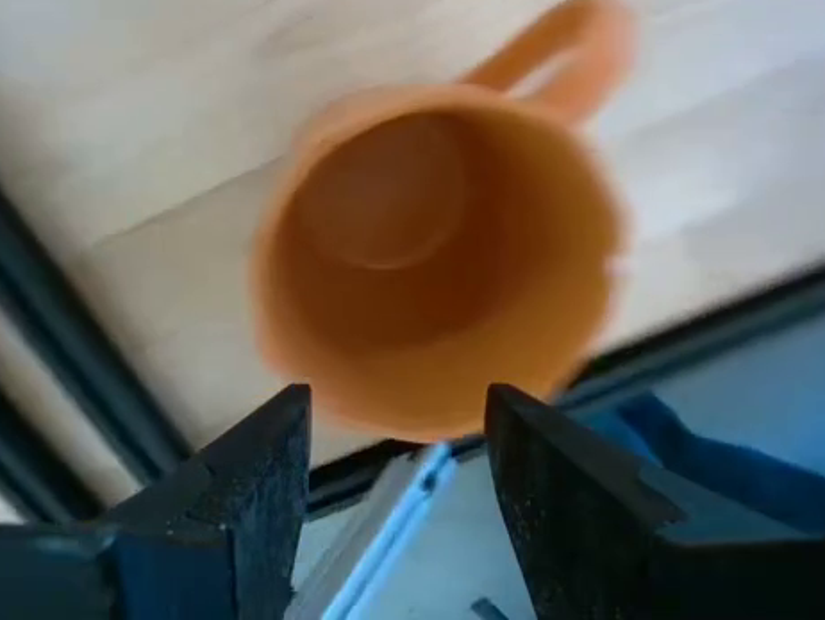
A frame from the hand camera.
- What's the left-right separation from the fingertips to the upright orange mug at x=436, y=254?
a: right: 27 mm
b: left: 27 mm
- a
- How far to go forward till I'm level with the upright orange mug at x=436, y=254?
a: 77 mm
b: 132 mm
- b
